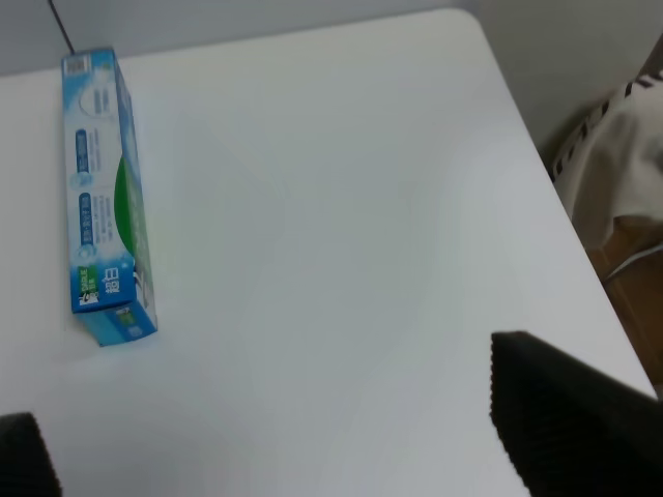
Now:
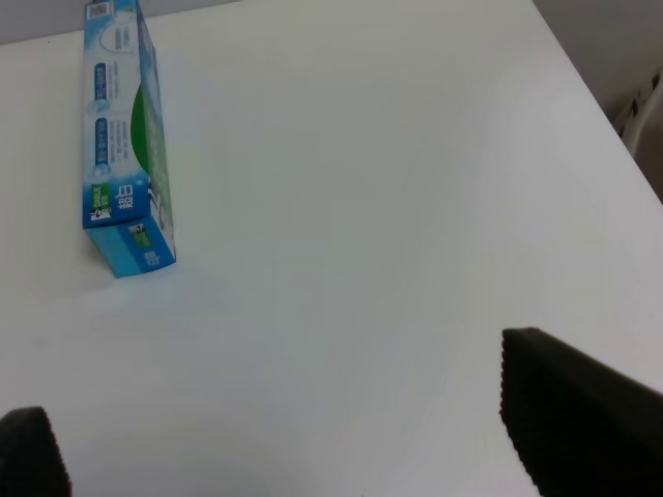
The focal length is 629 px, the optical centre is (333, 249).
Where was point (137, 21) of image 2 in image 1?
[115, 79]
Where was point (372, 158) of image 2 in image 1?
[342, 221]
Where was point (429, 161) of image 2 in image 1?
[394, 225]
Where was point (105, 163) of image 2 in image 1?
[90, 243]
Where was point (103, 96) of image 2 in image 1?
[85, 168]
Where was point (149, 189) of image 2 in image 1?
[134, 273]
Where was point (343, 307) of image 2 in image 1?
[312, 378]
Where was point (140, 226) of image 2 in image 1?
[126, 309]
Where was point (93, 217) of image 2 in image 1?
[82, 302]
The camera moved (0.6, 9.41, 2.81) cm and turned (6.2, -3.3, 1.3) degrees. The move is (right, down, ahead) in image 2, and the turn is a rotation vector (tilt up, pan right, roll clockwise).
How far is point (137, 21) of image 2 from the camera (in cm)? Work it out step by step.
Same point in image 1: (115, 79)
Lens distortion: small
Corrected for the turn = (115, 79) rotated by (-6.2, 3.3, -1.3) degrees = (156, 157)
Parallax in y = 157 − 21 = 136 px
Pixels from centre = 157 − 249 = -92 px
Depth = (focal length × move down − pixels from centre × move ahead) ÷ parallax = (629 × 9.41 − (-92) × 2.81) ÷ 136 = (5918.89 − (-258.52)) ÷ 136 = 6177.41 ÷ 136 = 45.4 cm
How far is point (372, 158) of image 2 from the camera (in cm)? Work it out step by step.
Same point in image 1: (342, 221)
Lens distortion: small
Corrected for the turn = (342, 221) rotated by (-6.2, 3.3, -1.3) degrees = (378, 289)
Parallax in y = 289 − 158 = 131 px
Pixels from centre = 289 − 249 = 40 px
Depth = (focal length × move down − pixels from centre × move ahead) ÷ parallax = (629 × 9.41 − 40 × 2.81) ÷ 131 = (5918.89 − 112.4) ÷ 131 = 5806.49 ÷ 131 = 44.3 cm
